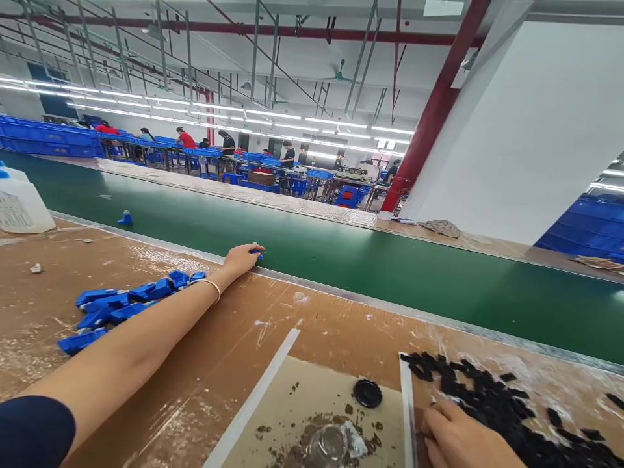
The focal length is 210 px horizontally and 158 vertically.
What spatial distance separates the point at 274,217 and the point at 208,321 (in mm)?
717

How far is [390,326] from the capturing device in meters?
0.37

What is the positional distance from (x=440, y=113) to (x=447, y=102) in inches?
5.85

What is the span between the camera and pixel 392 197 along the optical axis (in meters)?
1.90

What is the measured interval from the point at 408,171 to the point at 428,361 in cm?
190.4

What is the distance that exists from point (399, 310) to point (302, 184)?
5.55 meters

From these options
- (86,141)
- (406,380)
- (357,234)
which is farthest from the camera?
(86,141)

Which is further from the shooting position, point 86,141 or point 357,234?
point 86,141

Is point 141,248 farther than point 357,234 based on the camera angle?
No

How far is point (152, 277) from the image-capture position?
441 mm

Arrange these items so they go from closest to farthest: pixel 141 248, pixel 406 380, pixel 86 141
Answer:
pixel 406 380
pixel 141 248
pixel 86 141

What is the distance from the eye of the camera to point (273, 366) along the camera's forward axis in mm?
278

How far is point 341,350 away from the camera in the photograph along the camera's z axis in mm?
311

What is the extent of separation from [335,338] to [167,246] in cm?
52.6

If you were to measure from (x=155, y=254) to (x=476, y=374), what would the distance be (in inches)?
27.80

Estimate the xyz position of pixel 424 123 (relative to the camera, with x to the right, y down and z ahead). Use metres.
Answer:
(0.841, -1.091, 1.523)

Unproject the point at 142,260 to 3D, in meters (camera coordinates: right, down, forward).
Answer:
(-0.385, 0.081, 0.494)

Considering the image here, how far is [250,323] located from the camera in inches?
13.56

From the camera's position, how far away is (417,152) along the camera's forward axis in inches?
67.20

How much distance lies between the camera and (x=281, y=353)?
0.30 meters

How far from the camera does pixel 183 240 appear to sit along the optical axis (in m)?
0.78

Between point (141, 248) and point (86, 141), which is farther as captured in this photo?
point (86, 141)

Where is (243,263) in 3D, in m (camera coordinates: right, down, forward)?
(-0.142, 0.081, 0.444)
